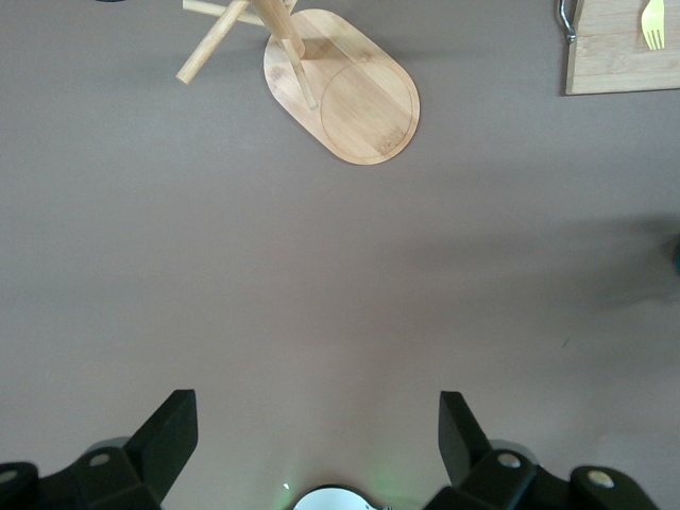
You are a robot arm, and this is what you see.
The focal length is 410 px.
- What's the camera's distance to point x=230, y=194? Give it in inches.
- 22.7 inches.
- What's the camera's distance to point x=546, y=375? Give it in inches.
- 25.5 inches.
- What's the camera's distance to point x=472, y=194? Give it in inches.
- 22.5 inches.
- What's the camera's distance to point x=592, y=109? Give it in inches.
- 21.3 inches.
- What's the camera's distance to point x=370, y=299? Give it in inches.
- 24.3 inches.
- What's the camera's distance to point x=597, y=256? Give it in inches.
- 23.4 inches.
- What depth would a depth sensor at the camera report for point x=232, y=126? Give it in inches.
- 21.8 inches.
